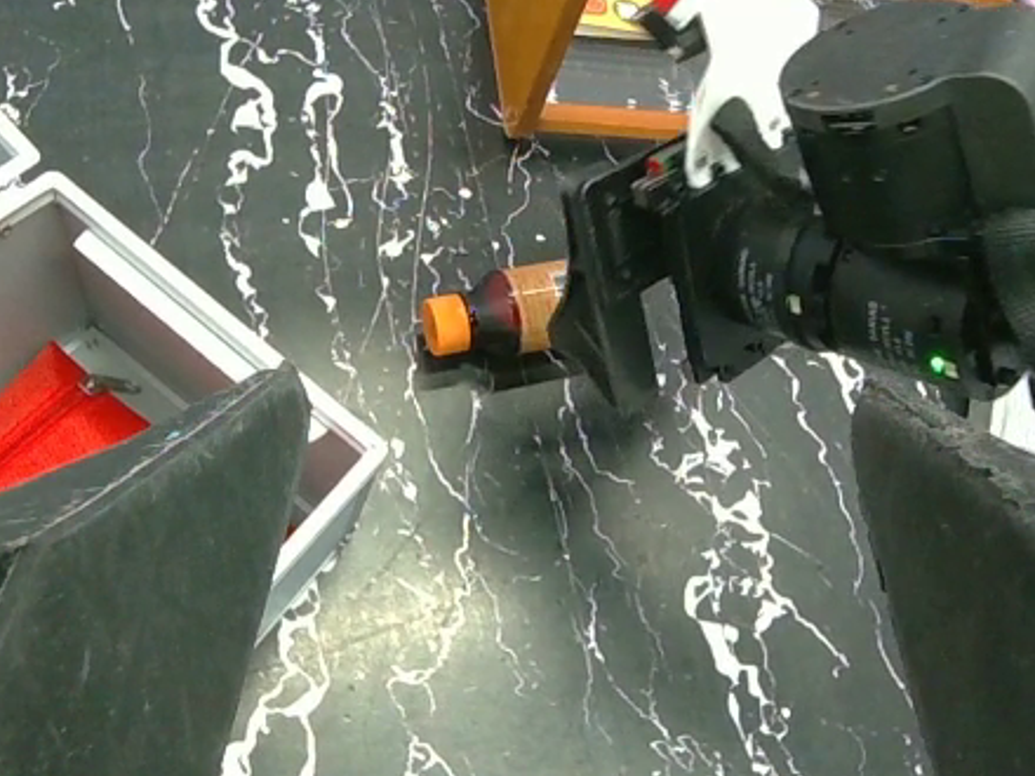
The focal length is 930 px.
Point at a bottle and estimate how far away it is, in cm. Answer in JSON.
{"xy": [504, 311], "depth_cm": 44.4}
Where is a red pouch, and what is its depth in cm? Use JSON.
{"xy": [50, 417], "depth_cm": 37.3}
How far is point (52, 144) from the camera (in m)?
0.456
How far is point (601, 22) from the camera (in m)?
0.592
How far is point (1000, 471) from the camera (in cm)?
10.1
